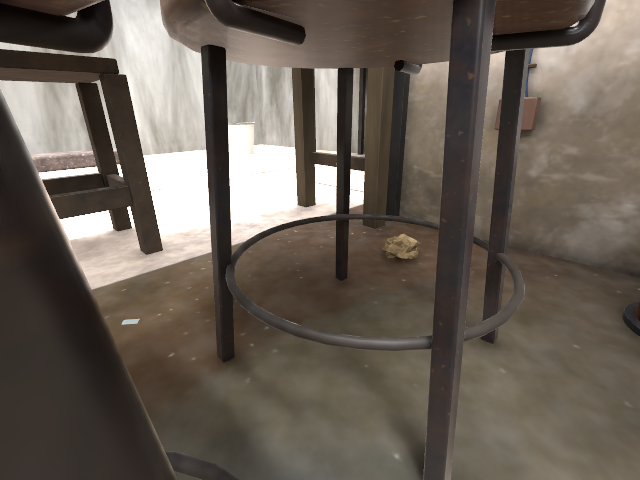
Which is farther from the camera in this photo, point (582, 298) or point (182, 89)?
point (182, 89)

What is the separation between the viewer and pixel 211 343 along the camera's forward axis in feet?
1.68

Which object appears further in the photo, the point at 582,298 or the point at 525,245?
the point at 525,245

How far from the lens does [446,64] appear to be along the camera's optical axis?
2.769 ft

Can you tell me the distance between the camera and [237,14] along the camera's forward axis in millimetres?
204

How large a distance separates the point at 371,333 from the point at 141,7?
329.6cm

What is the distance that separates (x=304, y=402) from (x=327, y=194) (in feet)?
3.59

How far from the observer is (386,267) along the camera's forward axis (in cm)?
74.9

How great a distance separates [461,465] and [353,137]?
105.90 inches

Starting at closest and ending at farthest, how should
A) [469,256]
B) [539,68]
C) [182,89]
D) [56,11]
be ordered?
[56,11] → [469,256] → [539,68] → [182,89]

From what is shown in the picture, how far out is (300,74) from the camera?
1064 millimetres

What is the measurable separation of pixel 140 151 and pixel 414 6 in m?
0.73

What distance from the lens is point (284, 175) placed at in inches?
73.47

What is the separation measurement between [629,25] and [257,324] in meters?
0.87

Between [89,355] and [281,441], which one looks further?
[281,441]

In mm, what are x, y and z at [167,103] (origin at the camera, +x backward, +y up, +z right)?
(-2934, 1236, -1381)

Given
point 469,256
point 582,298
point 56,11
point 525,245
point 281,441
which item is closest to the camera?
point 56,11

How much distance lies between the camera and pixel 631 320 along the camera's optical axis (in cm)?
52.9

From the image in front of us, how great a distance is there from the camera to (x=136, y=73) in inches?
106.74

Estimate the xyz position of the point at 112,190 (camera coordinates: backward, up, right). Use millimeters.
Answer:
(-754, 115, -483)

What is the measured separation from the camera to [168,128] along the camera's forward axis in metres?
2.99

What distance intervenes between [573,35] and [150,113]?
323.4 cm

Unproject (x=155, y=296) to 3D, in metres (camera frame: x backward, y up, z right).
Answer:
(-0.646, -0.113, -0.328)
